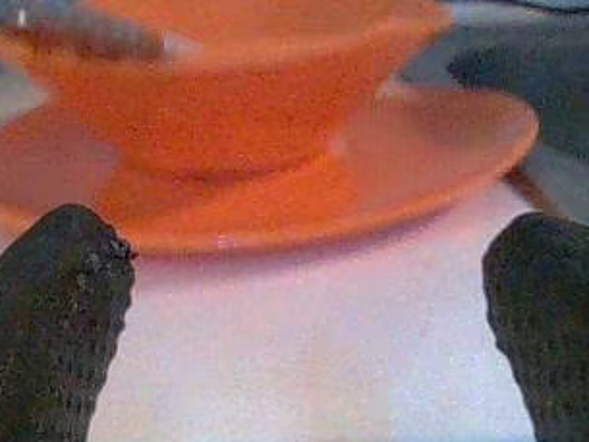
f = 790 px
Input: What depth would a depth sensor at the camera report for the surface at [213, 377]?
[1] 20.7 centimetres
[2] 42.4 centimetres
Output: [1]
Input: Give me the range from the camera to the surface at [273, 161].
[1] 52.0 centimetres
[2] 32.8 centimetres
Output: [2]
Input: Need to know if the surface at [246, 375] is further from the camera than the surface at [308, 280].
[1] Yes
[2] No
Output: [2]
